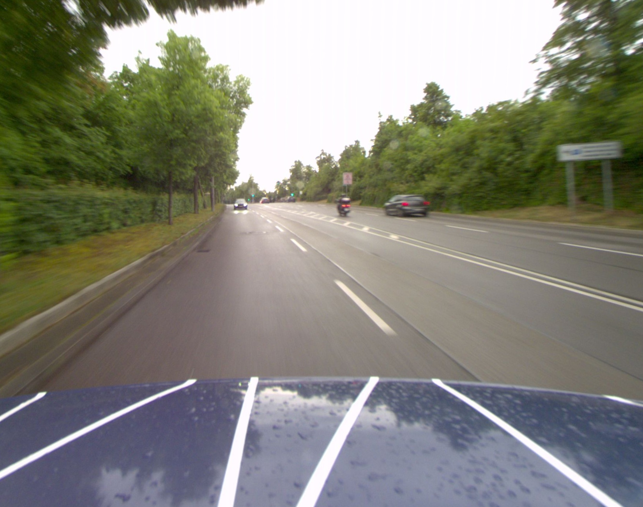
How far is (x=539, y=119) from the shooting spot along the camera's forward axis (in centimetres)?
2147

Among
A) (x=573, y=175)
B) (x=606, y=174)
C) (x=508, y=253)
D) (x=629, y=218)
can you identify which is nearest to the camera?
(x=508, y=253)

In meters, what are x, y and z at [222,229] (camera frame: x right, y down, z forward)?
(-5.30, -1.22, 17.99)

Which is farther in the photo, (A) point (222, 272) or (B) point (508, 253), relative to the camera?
(B) point (508, 253)

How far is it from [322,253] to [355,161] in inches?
1902

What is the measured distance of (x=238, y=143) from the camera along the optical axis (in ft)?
80.3

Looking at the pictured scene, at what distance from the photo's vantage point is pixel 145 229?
11.4 meters

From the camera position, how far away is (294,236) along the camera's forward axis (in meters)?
14.8

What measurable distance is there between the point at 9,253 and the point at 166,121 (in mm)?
10371

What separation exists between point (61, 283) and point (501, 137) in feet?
77.7

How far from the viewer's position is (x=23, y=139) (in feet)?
32.9

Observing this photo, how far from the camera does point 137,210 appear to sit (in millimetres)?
11299

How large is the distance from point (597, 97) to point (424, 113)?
44.9m

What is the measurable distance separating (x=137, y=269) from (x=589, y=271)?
9111 millimetres

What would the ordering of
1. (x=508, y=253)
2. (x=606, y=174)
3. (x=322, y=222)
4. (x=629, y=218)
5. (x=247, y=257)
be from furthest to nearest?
(x=322, y=222), (x=606, y=174), (x=629, y=218), (x=508, y=253), (x=247, y=257)

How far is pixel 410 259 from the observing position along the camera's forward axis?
975cm

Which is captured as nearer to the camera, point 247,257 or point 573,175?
point 247,257

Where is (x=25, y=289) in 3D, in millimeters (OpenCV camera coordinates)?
(-4228, 559, 4494)

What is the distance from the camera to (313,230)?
1681cm

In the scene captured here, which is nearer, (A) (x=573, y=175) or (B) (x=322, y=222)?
(A) (x=573, y=175)

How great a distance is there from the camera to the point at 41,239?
573 centimetres

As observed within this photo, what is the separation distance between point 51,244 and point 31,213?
92 cm

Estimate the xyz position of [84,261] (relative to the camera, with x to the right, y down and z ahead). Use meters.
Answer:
(-4.72, 0.20, 6.38)
